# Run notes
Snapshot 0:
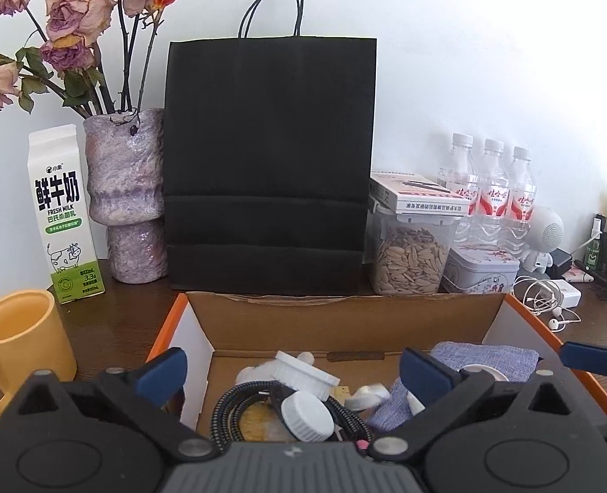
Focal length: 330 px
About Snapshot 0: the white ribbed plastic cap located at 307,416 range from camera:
5.8 inches
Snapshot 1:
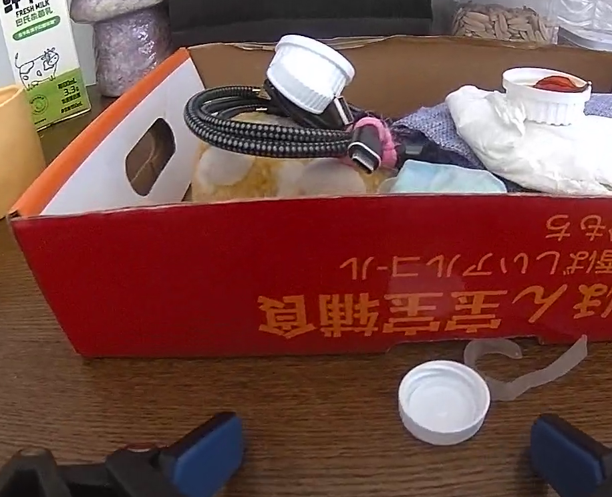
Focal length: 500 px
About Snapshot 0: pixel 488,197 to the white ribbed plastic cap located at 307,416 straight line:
17.9 inches
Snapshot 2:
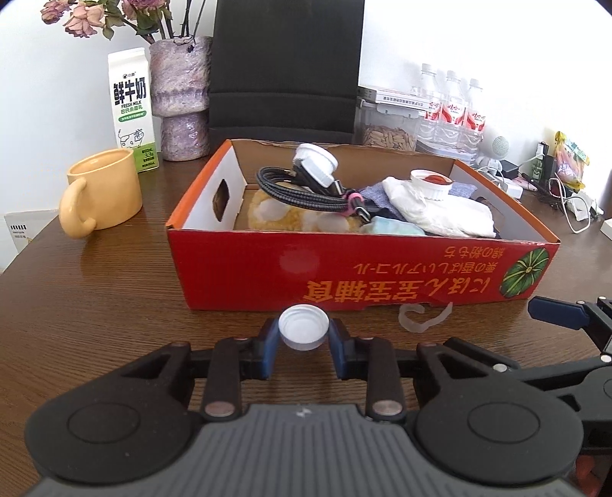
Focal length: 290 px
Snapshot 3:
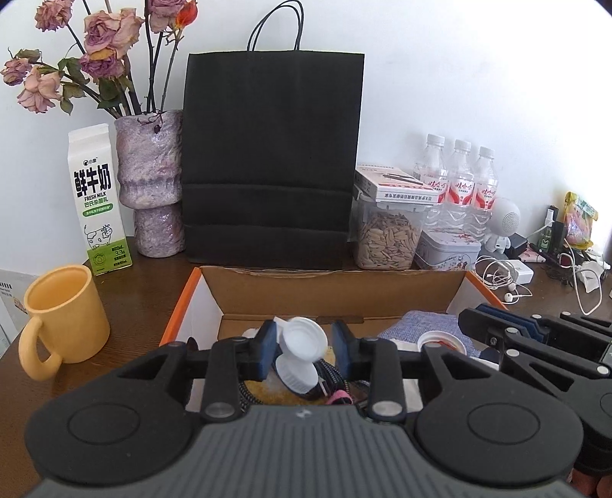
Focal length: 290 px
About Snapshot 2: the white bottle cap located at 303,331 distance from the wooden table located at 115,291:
6.8 inches
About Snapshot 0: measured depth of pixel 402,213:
13.8 inches
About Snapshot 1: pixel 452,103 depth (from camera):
8.5 inches
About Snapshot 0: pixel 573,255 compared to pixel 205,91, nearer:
pixel 205,91
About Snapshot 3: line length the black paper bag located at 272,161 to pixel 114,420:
14.8 inches
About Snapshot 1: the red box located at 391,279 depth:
6.1 inches
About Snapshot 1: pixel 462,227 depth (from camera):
5.6 inches
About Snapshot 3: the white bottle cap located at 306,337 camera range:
7.4 inches
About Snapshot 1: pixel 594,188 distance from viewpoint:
6.3 inches
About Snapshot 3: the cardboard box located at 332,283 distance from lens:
12.2 inches
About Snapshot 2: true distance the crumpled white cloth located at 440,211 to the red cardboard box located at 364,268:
4.0 inches
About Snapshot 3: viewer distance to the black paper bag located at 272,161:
15.0 inches
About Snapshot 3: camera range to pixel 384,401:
2.5 inches
